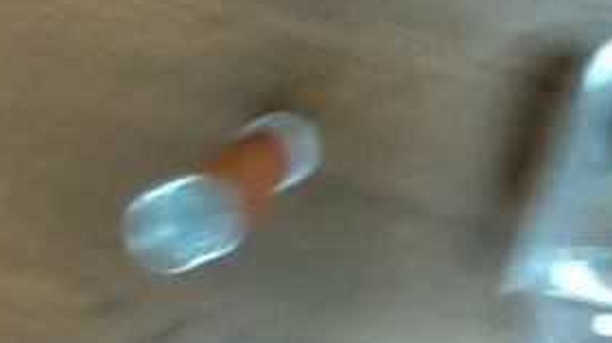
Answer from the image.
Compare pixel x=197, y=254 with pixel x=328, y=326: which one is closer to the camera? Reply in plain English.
Should be pixel x=197, y=254.
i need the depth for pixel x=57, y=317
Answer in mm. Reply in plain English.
Pixel x=57, y=317 sits about 370 mm away.
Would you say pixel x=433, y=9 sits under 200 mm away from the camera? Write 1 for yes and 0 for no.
0
